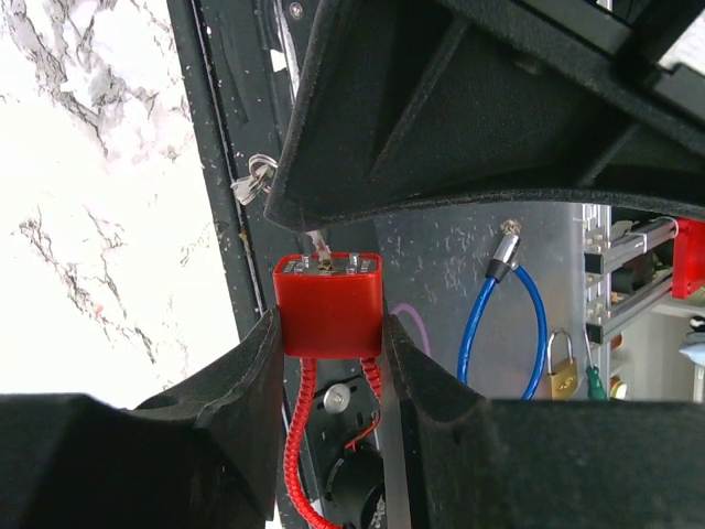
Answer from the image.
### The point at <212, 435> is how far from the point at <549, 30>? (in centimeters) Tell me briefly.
Around 8.2 centimetres.

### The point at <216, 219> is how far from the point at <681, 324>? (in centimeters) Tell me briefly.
Around 201.2 centimetres.

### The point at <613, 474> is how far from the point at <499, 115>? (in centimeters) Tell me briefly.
Around 7.6 centimetres.

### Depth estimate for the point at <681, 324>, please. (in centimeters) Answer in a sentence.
That's 172.8 centimetres.

